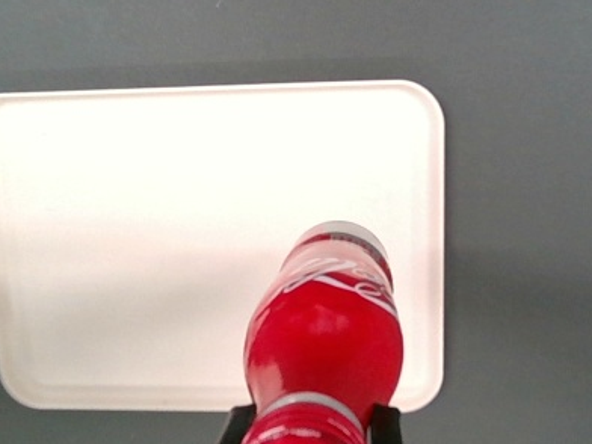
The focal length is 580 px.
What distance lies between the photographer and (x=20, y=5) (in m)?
0.475

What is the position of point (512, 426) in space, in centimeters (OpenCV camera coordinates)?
(18.3, 17.3, 47.2)

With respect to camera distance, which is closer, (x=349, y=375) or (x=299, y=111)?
(x=349, y=375)

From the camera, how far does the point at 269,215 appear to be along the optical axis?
0.472 m

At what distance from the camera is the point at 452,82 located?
0.439m

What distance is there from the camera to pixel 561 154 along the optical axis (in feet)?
1.428

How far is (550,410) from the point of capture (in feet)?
1.529

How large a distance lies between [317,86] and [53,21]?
0.213 meters

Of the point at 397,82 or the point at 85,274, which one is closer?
the point at 397,82

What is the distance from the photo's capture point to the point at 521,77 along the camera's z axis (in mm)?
431

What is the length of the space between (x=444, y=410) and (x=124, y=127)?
1.150 ft

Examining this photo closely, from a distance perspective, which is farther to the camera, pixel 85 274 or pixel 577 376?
pixel 85 274

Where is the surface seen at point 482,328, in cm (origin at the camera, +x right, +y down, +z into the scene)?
(15.3, 8.7, 46.4)

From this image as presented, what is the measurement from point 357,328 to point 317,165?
0.966ft

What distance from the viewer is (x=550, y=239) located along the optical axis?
446 mm

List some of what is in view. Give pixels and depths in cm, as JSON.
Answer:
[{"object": "tray", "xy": [126, 239], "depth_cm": 49.2}, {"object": "bottle", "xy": [325, 337], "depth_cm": 17.1}]

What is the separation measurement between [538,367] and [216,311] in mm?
271

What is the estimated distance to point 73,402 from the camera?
0.522 metres
